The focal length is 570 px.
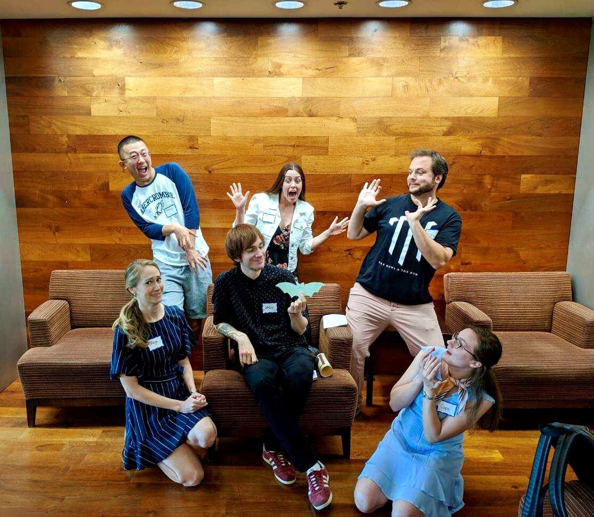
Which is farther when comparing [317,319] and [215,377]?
[317,319]

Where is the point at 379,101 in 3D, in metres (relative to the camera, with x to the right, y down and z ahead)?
(0.57, -1.09, 3.97)

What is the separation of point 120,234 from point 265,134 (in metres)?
1.30

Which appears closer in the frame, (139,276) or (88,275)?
(139,276)

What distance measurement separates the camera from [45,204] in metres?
4.16

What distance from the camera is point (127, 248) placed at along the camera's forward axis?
4199 millimetres

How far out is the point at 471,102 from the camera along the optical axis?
3973mm

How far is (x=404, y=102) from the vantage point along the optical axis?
3969 millimetres

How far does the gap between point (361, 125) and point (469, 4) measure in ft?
3.30

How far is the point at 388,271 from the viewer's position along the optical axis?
11.4 ft

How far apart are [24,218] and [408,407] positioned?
10.1 ft

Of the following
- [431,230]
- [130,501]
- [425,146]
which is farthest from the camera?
[425,146]

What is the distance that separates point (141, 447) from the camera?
293cm

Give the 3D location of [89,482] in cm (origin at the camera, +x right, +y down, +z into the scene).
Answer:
(-108, 116, 296)

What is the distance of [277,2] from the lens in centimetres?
356

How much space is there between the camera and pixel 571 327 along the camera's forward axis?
3783 millimetres

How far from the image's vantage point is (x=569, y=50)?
392cm

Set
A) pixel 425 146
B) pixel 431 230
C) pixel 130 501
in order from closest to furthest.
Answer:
pixel 130 501
pixel 431 230
pixel 425 146

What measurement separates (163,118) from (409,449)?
8.92ft

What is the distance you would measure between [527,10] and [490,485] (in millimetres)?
2931

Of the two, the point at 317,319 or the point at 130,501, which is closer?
the point at 130,501

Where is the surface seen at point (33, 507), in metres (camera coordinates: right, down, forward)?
(-1.27, 1.20, 2.75)

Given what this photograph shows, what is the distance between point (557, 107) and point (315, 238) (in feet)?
6.40
